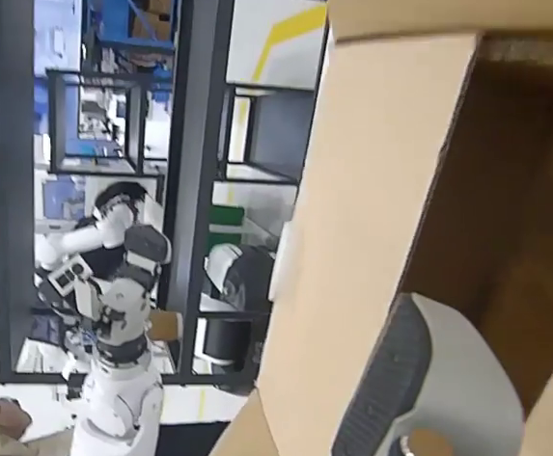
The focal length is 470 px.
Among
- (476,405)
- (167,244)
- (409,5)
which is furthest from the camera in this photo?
(167,244)

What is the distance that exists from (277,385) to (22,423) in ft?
2.92

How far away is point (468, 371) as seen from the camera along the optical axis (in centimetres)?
8.7

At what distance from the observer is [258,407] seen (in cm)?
33.4

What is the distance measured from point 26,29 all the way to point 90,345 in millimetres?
625

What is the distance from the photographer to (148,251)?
0.51m

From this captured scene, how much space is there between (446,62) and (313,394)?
0.564 feet

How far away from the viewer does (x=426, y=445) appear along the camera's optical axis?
0.251ft

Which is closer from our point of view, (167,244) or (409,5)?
(409,5)

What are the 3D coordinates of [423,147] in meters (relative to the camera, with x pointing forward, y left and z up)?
(0.187, -0.053, 0.028)

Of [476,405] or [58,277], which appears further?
[58,277]

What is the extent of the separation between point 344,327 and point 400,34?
0.428ft

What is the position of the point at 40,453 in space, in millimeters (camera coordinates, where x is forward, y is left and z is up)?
(872, 498, -489)

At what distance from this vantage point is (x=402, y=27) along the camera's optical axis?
0.664ft

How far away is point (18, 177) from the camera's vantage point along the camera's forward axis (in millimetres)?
772

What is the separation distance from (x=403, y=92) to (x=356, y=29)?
53 mm

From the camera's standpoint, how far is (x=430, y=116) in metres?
0.18

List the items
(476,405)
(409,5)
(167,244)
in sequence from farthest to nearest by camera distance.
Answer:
(167,244), (409,5), (476,405)

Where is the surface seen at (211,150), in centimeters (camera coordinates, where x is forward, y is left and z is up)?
(75.0, 10.3, 11.6)

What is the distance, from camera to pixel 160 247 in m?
0.51

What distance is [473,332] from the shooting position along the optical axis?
0.311 ft

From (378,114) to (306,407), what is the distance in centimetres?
15.8
